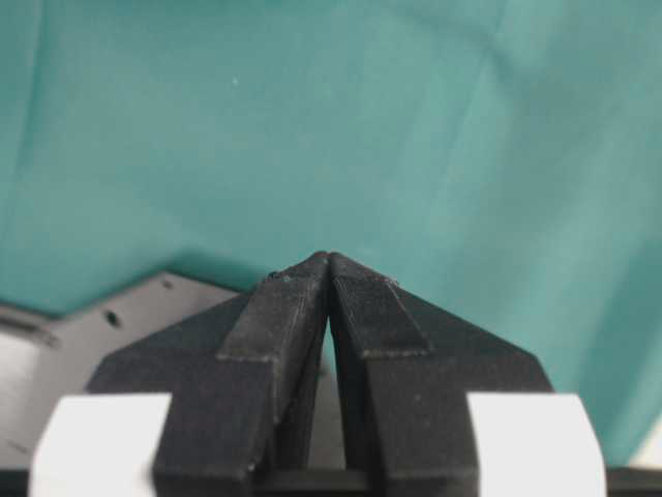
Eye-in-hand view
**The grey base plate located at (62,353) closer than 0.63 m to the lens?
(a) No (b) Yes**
(b) Yes

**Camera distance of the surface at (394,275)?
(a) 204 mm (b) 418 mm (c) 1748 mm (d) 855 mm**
(b) 418 mm

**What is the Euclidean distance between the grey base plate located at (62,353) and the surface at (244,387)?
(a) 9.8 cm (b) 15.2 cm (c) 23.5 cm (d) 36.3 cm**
(d) 36.3 cm

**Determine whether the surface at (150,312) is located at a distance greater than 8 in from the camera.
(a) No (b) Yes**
(b) Yes

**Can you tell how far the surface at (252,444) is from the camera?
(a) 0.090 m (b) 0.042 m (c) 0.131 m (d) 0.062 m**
(a) 0.090 m

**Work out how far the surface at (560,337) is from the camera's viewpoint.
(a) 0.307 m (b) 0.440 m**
(b) 0.440 m

